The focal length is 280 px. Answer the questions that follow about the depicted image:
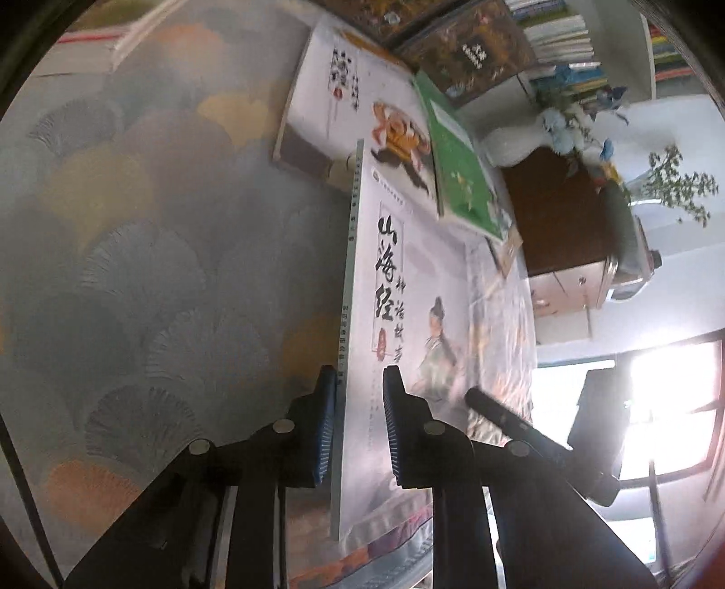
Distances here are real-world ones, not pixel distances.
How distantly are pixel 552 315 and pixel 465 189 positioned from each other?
156.8 cm

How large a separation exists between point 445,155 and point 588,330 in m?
1.707

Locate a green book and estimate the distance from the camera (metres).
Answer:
(461, 167), 0.290 metres

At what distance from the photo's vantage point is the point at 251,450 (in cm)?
7.7

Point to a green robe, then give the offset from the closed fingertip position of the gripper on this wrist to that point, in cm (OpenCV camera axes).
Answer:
(439, 369), offset (6.4, 1.8, 8.1)

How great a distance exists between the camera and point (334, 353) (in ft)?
0.484

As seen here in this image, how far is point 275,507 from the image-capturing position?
0.186ft

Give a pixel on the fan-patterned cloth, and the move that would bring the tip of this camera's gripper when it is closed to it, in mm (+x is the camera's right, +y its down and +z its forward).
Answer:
(158, 249), offset (-81, -56, -39)

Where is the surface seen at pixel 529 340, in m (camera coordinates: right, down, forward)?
(0.330, 0.074, 0.467)

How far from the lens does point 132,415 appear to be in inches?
2.90

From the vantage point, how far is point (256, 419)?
11.1 centimetres

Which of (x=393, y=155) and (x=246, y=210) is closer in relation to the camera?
(x=246, y=210)

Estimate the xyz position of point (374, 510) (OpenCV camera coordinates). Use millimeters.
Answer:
(9, 130, 139)

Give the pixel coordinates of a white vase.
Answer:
[512, 145]

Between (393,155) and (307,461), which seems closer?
(307,461)

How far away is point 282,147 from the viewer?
140mm

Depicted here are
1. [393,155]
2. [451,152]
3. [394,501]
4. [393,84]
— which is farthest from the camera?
[451,152]

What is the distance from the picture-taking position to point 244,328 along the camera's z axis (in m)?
0.115

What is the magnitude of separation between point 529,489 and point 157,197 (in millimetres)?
175

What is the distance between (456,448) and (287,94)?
219 mm

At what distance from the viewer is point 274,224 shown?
13.3 centimetres
